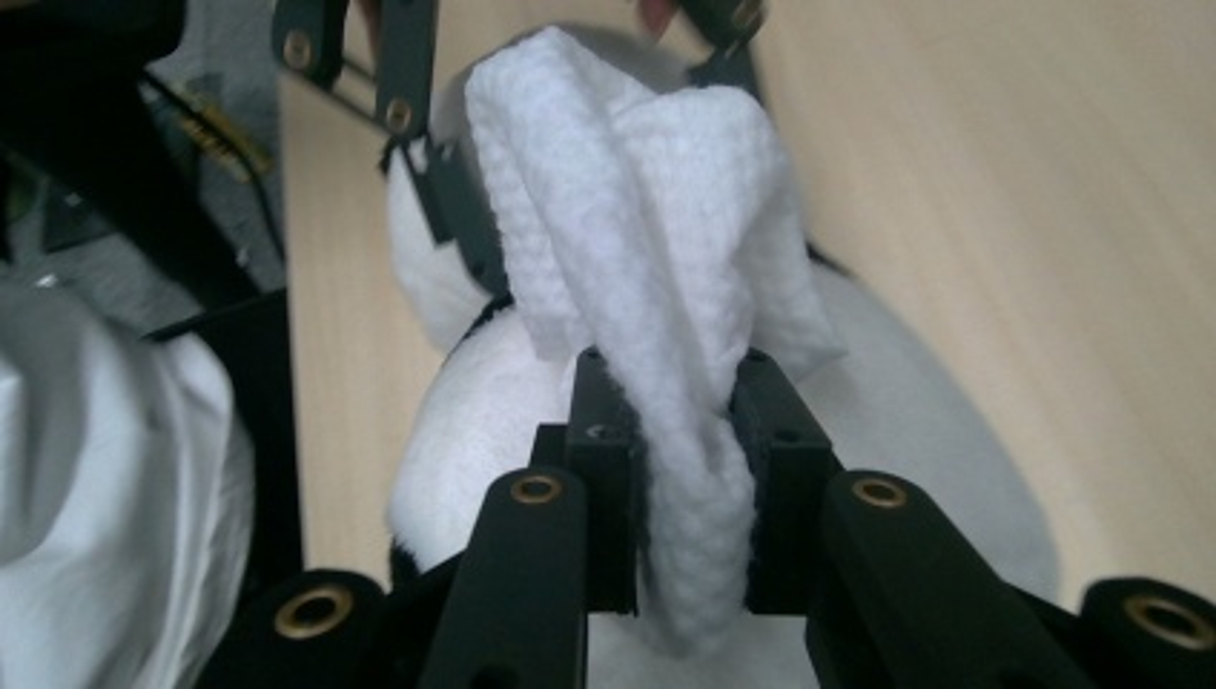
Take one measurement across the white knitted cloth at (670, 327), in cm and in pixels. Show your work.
True size ≈ 4.9 cm
Endpoints: (549, 361), (812, 289)
Size in pixels = √((812 - 549)² + (361 - 289)²) = 273 px
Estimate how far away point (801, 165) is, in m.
0.282
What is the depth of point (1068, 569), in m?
0.208
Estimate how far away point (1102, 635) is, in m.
0.053
